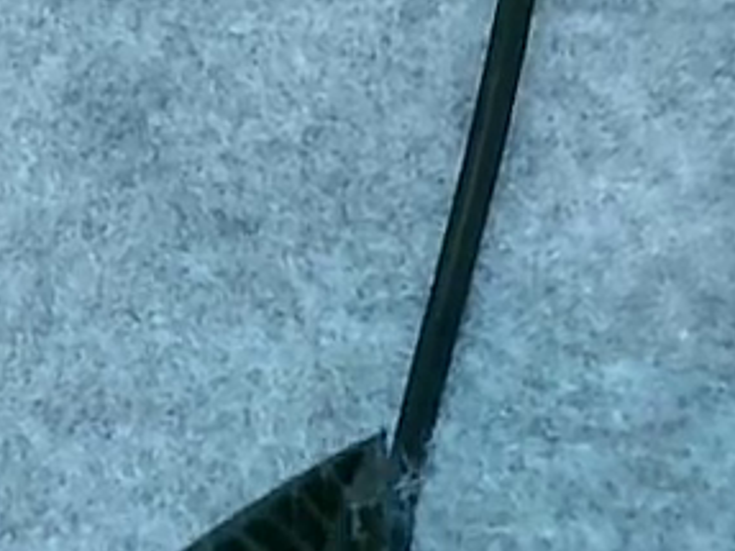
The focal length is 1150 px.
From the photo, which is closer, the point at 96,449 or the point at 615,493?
the point at 615,493

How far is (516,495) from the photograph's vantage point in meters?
0.144

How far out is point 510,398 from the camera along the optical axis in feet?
0.477

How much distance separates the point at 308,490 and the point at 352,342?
0.039 meters

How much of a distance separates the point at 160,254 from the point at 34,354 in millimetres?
26

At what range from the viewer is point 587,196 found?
145 millimetres

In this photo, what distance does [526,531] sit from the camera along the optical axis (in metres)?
0.143

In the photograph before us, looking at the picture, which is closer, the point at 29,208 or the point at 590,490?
the point at 590,490

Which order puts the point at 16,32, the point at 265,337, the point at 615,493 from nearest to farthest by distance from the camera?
the point at 615,493, the point at 265,337, the point at 16,32

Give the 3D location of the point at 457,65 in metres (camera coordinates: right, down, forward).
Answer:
(0.012, -0.028, 0.153)

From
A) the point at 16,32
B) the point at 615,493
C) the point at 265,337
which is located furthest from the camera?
the point at 16,32

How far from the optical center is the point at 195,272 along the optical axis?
0.166m

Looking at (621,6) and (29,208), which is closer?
(621,6)

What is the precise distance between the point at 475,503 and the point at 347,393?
0.075 feet

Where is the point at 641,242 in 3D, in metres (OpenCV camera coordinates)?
(0.034, -0.004, 0.141)

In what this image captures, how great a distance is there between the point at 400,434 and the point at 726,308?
0.044m

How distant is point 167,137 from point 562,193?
6.0 centimetres

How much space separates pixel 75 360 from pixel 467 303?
0.061 metres

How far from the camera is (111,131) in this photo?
17.5 cm

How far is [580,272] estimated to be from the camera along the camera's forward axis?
0.472ft

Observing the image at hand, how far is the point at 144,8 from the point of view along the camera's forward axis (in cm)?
17.5

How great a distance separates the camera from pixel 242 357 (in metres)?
0.161

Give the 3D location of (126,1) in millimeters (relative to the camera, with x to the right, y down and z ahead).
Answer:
(-36, -41, 176)
